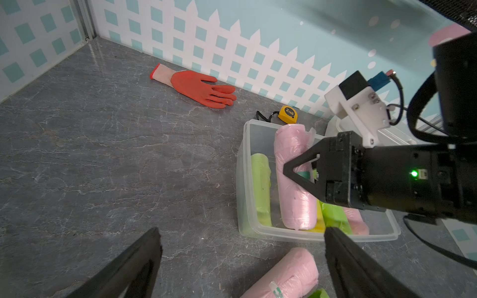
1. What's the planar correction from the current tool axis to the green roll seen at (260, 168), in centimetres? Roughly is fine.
4cm to the right, then 10cm down
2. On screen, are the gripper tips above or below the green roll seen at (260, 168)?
below
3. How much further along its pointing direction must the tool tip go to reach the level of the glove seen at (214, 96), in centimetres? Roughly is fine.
~41cm
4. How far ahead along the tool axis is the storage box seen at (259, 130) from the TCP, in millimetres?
~258mm
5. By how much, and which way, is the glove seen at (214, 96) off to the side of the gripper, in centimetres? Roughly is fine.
7cm to the left
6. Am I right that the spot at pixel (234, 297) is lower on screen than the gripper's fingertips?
yes
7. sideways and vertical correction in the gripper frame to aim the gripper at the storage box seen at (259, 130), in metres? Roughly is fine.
0.04m to the right, then 0.04m down
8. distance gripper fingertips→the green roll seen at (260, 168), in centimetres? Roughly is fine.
~23cm
